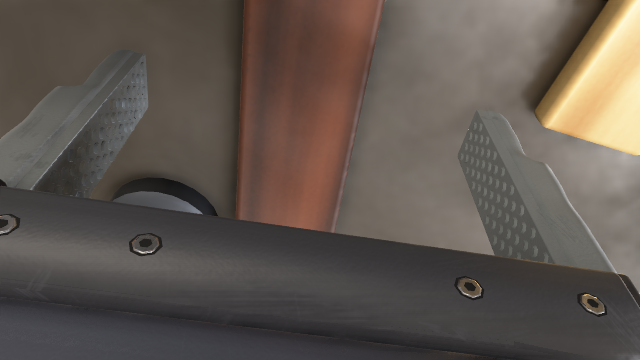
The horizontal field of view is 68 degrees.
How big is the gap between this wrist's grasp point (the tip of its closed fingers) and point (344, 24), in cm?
3.5

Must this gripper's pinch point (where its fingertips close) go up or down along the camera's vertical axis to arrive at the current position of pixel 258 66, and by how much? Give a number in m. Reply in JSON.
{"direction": "up", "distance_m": 0.019}

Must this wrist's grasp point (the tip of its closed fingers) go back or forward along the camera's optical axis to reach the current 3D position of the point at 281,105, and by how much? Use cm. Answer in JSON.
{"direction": "forward", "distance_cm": 3.0}

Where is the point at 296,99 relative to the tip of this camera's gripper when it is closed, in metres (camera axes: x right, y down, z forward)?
(-0.007, -0.008, 0.028)

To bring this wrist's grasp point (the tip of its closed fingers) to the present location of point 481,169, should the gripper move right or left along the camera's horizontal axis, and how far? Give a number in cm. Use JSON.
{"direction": "right", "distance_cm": 5.4}

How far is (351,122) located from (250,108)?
0.042 meters

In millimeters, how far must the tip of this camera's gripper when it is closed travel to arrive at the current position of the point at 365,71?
34

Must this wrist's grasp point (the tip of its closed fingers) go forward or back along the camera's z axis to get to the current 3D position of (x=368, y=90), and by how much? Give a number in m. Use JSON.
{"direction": "forward", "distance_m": 0.039}

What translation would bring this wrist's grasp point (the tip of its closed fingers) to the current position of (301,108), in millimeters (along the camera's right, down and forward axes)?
(-5, -4, 30)

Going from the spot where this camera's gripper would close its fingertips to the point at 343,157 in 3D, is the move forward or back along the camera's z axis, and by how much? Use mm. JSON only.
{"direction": "forward", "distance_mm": 44}

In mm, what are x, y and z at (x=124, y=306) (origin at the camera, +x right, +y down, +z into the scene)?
(-26, 17, 63)

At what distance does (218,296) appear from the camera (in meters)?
0.065

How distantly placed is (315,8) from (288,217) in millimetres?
101

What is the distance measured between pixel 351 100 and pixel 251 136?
45 millimetres

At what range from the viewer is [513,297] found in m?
0.075

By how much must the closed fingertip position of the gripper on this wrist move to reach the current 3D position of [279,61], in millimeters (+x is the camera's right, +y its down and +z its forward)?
(-13, -20, 18)

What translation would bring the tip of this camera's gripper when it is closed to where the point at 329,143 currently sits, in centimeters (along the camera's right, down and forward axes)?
(0.7, 0.9, 4.0)

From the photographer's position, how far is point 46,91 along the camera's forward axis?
0.204 m

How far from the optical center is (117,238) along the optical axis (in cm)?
7.0

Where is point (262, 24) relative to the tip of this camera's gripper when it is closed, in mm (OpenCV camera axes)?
(-18, -32, 10)
